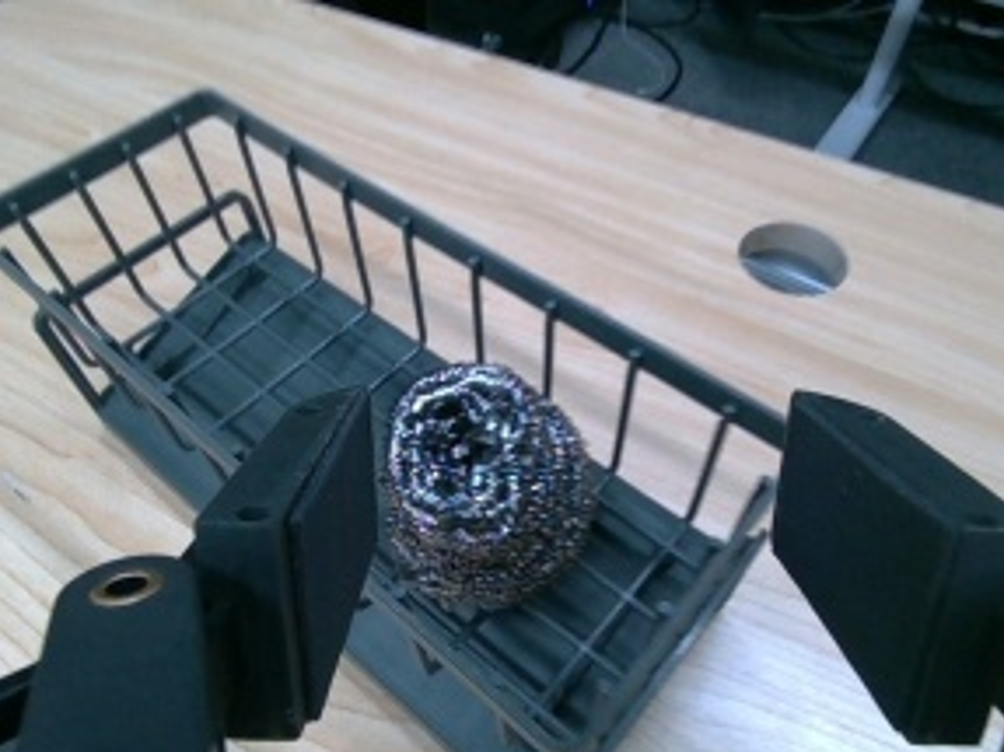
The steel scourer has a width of 0.051 m.
